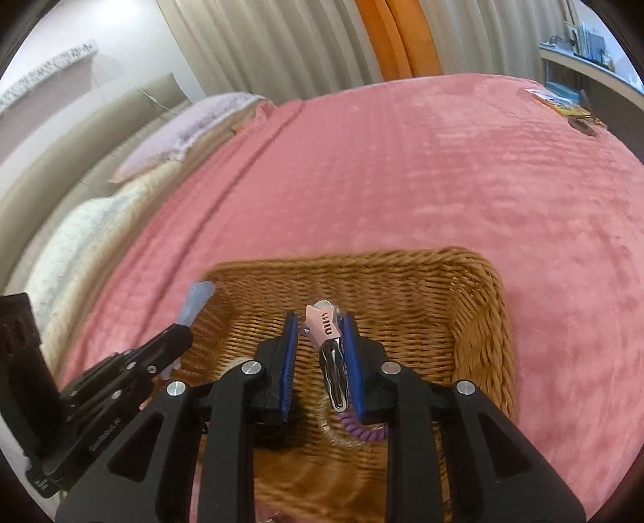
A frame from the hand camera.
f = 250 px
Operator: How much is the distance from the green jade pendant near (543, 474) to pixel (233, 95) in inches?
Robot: not in the image
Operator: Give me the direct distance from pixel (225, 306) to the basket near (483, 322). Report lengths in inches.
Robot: 10.0
